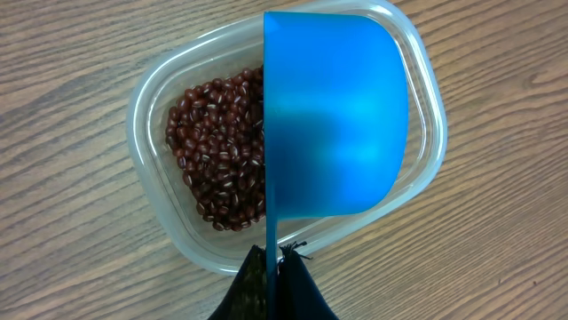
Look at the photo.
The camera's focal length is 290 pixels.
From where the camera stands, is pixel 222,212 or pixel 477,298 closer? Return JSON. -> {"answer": "pixel 222,212"}
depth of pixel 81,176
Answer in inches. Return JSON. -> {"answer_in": 7.3}
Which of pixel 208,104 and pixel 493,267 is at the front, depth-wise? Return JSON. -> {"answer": "pixel 208,104"}
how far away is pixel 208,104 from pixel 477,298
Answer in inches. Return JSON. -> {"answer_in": 11.5}
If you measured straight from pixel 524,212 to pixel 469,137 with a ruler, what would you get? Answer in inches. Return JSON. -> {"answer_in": 3.8}
